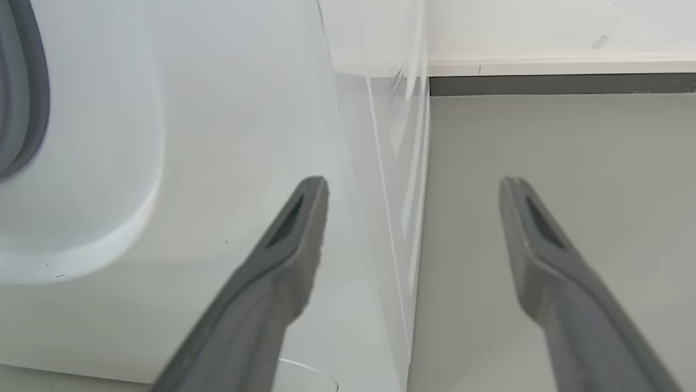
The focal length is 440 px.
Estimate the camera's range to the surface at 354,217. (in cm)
23.4

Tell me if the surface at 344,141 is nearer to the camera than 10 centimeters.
No

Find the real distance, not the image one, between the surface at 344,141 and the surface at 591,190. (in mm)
560

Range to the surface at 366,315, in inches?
12.1

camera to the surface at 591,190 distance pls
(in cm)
61.8

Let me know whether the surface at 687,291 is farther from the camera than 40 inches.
No

